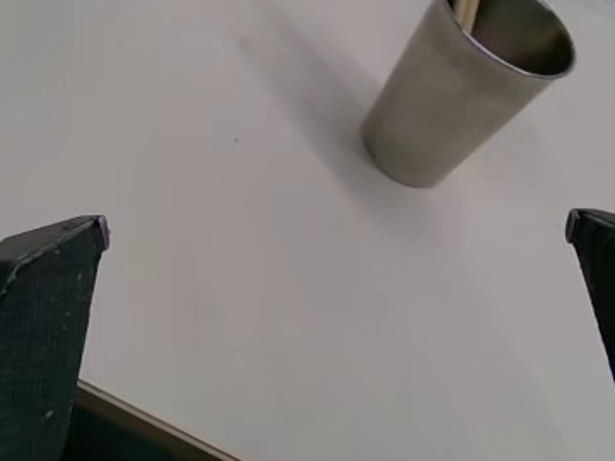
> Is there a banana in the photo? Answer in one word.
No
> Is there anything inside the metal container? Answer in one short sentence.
Yes, something light-coloured and thin is sticking up inside it.
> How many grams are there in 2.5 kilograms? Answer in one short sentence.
There are 2,500 grams in 2.5 kilograms.
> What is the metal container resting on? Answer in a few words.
A whitish flat surface
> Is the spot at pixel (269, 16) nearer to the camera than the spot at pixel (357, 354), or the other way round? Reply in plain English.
The nearer to the camera, of the spot at pixel (357, 354) and the spot at pixel (269, 16), is the spot at pixel (357, 354).
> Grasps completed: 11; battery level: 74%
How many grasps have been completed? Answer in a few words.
11 grasps
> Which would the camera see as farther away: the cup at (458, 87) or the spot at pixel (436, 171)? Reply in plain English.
Comparing the spot at pixel (436, 171) and the cup at (458, 87), the more distant object is the spot at pixel (436, 171).
